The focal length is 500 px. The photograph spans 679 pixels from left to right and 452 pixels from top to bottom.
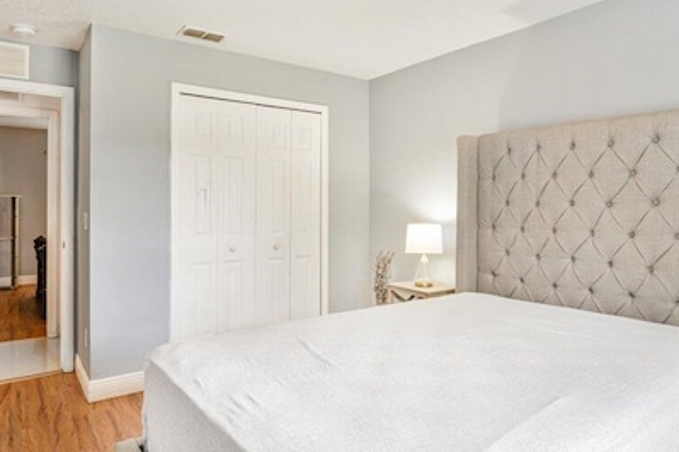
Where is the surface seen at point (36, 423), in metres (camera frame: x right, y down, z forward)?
(-1.70, 1.11, 3.03)

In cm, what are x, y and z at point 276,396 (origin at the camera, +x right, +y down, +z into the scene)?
(-17, 47, 143)

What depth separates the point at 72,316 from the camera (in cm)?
389

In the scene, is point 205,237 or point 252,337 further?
point 205,237

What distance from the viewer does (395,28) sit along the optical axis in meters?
3.10

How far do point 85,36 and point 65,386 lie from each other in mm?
2361

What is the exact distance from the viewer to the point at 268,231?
4031 millimetres

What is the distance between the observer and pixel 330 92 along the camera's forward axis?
426 centimetres

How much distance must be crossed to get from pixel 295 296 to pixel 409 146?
5.05 ft

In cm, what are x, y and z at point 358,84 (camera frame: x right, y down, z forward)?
(18, -127, 442)

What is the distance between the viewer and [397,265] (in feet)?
13.7

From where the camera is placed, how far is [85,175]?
3454mm

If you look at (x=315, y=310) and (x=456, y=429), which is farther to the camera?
(x=315, y=310)

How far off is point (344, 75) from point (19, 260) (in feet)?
20.2

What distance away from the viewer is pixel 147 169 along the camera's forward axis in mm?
3483

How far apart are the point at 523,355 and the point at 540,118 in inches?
67.8

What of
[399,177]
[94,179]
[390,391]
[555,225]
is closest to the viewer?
[390,391]

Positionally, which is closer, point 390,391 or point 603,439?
point 603,439

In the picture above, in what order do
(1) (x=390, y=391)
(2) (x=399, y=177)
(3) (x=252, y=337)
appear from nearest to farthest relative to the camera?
(1) (x=390, y=391)
(3) (x=252, y=337)
(2) (x=399, y=177)

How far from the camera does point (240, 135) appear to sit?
3857 millimetres

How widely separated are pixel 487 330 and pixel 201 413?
4.02 ft

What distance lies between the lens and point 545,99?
2921 mm

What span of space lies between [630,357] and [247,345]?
1.35 m
